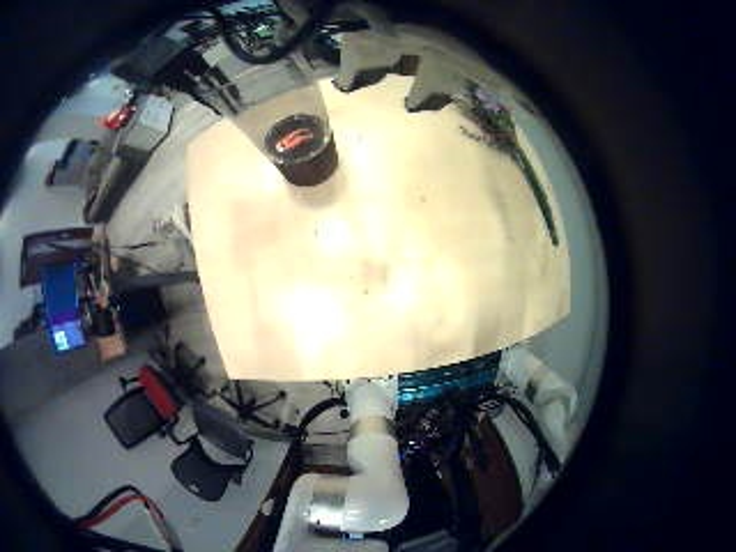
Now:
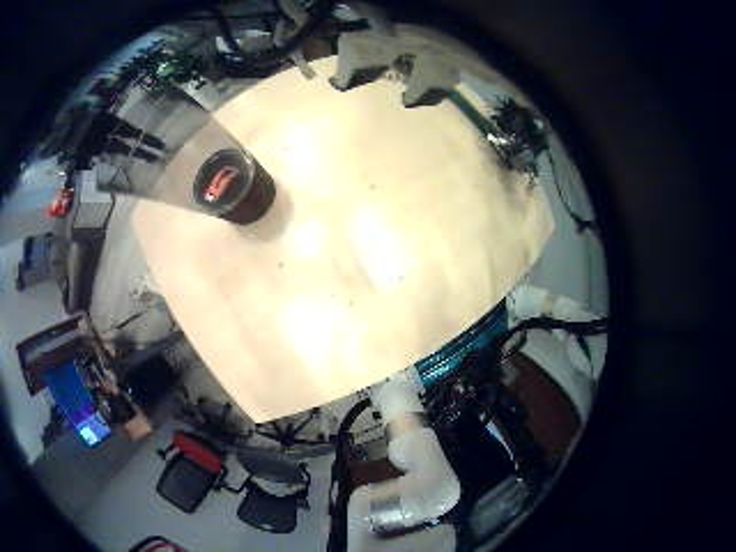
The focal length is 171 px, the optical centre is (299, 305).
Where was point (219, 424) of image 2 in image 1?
[188, 374]
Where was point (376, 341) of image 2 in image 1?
[373, 337]
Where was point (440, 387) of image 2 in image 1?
[413, 411]
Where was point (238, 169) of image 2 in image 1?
[314, 134]
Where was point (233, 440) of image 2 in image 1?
[195, 394]
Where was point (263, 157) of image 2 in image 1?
[336, 134]
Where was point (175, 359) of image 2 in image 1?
[169, 300]
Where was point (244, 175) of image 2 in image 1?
[319, 140]
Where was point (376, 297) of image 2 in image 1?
[389, 296]
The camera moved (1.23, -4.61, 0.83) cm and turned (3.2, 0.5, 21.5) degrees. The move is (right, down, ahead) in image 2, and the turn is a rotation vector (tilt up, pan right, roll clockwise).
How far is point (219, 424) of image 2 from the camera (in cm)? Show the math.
Match in image 1: (188, 374)
Lens distortion: too large to triangulate
Depth ≈ 160.4 cm
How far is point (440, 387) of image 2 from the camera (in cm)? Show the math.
Match in image 1: (413, 411)
Lens distortion: too large to triangulate
Depth ≈ 37.9 cm
